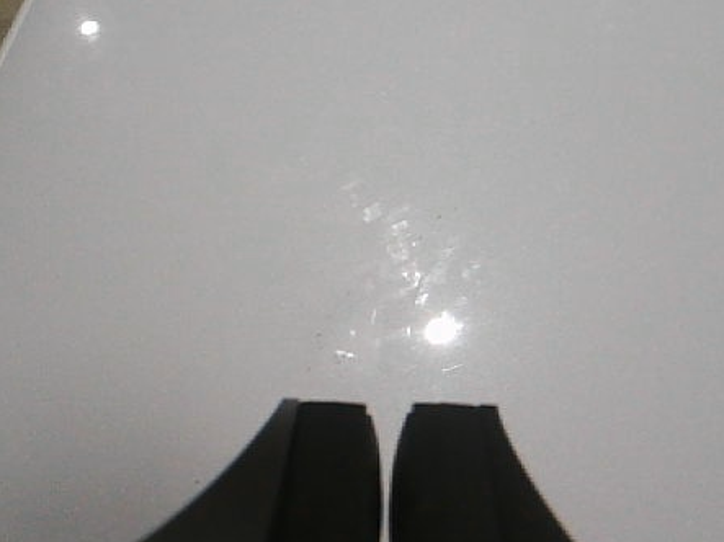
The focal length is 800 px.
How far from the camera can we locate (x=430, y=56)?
536 mm

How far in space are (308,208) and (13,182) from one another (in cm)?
19.4

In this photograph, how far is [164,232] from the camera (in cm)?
47.8

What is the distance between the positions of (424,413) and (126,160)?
0.442 meters

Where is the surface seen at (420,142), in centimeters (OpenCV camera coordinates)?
(3.6, -7.9, 49.2)

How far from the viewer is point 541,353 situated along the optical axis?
0.400 meters

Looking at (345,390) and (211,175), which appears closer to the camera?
(345,390)

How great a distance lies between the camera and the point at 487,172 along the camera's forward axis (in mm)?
472

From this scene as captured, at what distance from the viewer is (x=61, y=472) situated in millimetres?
399

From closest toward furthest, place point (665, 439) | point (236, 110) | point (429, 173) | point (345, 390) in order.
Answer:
point (665, 439), point (345, 390), point (429, 173), point (236, 110)

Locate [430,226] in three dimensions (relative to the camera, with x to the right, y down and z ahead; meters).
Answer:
(0.039, -0.026, 0.455)

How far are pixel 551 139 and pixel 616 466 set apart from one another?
20.5 cm

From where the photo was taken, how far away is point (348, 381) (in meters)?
0.405

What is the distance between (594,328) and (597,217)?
0.072 m

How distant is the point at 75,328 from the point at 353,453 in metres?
0.378

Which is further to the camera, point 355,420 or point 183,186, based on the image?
point 183,186

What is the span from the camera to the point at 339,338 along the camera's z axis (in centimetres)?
42.0

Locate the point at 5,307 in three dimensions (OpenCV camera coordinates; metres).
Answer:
(-0.200, 0.021, 0.461)

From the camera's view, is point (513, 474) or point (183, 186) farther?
point (183, 186)

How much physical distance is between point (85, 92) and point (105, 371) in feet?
0.737

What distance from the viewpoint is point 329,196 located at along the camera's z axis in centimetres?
47.7

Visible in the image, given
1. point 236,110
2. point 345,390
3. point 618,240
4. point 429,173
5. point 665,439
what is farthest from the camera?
point 236,110

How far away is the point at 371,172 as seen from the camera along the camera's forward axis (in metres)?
0.484
